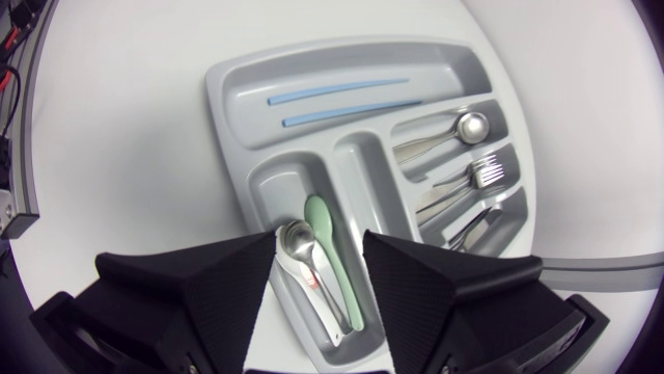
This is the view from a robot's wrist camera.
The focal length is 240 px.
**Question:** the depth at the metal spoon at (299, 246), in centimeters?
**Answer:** 18.7

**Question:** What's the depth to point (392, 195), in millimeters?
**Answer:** 189

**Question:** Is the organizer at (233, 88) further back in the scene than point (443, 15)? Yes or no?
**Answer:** no

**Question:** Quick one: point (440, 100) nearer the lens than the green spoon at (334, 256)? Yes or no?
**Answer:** no

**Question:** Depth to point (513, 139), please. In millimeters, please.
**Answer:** 255

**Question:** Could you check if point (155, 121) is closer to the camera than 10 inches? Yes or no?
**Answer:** yes

